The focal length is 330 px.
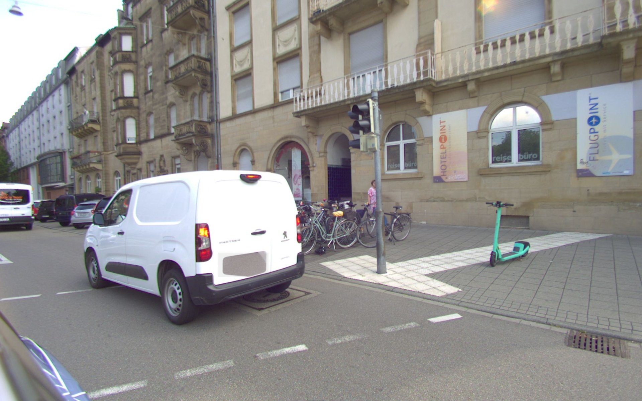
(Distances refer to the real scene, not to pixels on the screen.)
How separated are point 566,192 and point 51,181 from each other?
178 ft

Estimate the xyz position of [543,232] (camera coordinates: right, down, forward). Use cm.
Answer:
(613, 86, 899)

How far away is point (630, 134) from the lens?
26.4 ft

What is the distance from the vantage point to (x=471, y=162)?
34.3 ft

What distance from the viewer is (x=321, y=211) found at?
443cm

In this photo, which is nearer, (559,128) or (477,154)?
(559,128)

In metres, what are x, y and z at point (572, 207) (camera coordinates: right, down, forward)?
(6.80, 0.19, 8.82)

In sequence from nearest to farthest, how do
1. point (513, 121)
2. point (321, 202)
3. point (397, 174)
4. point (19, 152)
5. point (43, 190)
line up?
point (321, 202) < point (513, 121) < point (397, 174) < point (43, 190) < point (19, 152)

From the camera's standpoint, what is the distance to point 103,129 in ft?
104

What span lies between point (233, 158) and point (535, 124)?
14.1 m

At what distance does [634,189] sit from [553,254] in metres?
3.59

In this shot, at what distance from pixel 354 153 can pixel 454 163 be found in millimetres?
3935

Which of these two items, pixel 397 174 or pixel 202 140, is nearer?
pixel 397 174

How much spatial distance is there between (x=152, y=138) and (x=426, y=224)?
2256 cm

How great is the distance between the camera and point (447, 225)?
10.9 metres

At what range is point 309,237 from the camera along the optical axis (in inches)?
161

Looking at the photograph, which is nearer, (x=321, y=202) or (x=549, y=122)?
(x=321, y=202)

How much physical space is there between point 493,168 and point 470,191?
0.94m

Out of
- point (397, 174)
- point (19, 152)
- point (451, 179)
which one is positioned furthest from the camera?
point (19, 152)

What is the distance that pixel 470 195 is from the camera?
34.4 ft

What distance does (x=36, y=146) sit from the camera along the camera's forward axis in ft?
177

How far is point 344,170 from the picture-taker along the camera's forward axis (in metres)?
15.5

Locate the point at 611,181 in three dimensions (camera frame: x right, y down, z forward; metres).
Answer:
(7.35, -0.43, 8.29)
